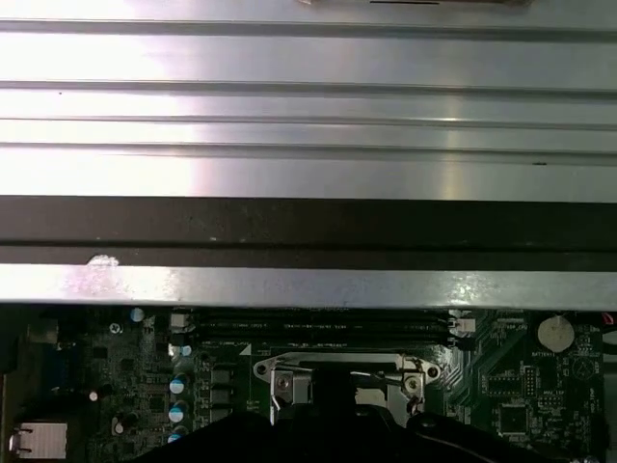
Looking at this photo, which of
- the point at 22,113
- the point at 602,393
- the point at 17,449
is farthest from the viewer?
the point at 22,113

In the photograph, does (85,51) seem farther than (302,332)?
Yes

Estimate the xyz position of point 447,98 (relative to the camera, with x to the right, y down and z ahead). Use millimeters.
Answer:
(90, -87, 241)

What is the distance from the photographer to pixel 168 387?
0.210m

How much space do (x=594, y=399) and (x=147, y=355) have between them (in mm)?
249

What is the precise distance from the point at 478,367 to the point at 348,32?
21.7 cm

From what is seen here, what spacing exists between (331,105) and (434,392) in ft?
0.589

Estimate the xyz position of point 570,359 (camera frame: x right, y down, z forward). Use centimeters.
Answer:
(14.7, 6.9, 21.1)

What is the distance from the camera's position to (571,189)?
9.54 inches

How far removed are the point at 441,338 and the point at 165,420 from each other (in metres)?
0.158

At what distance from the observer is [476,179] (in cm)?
24.4

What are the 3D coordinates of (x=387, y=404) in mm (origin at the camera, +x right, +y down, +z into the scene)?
(43, 89, 201)

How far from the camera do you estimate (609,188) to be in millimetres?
242

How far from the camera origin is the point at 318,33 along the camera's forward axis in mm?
243

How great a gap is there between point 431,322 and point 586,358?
0.300 feet

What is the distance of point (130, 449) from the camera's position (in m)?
0.207

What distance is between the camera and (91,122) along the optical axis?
242mm

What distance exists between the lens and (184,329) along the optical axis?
199 mm

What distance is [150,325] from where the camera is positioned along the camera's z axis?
21.2 cm

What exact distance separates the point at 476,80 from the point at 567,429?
21.1 centimetres

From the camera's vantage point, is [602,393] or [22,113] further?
[22,113]

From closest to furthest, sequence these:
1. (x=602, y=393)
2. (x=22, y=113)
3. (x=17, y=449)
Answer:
(x=17, y=449), (x=602, y=393), (x=22, y=113)

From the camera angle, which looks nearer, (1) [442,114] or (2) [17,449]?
(2) [17,449]
